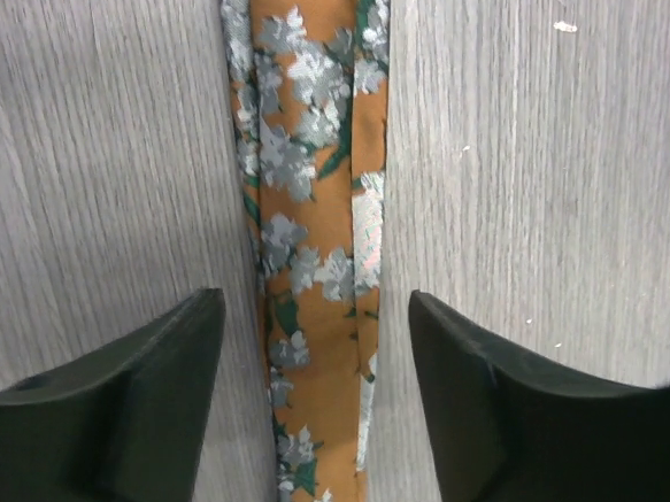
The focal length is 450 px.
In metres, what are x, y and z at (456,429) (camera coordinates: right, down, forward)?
(0.027, 0.039, 0.099)

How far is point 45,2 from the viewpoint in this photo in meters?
0.128

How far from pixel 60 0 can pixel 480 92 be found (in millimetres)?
136

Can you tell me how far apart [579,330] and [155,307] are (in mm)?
168

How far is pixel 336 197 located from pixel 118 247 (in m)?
0.075

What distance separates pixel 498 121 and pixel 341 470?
141mm

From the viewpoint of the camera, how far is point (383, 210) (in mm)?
158

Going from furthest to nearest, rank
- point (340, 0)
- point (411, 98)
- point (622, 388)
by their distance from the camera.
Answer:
point (411, 98), point (340, 0), point (622, 388)

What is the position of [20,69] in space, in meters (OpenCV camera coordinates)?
(-0.094, -0.054, 0.131)

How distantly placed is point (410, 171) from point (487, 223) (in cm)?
3.7

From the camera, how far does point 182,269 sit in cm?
15.4

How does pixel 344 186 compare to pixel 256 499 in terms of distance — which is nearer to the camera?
pixel 344 186

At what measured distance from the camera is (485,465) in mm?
83

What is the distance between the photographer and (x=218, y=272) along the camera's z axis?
0.514 feet

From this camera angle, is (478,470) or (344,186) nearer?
(478,470)

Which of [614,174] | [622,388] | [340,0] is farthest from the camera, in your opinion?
[614,174]

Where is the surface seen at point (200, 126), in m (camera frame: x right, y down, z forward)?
(-0.043, -0.040, 0.144)

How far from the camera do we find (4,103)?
0.132 m

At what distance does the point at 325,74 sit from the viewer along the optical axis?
0.136m

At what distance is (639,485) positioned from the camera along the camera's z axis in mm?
49

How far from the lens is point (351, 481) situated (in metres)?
0.175

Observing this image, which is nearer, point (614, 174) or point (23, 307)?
point (23, 307)

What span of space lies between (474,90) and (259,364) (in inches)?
4.93
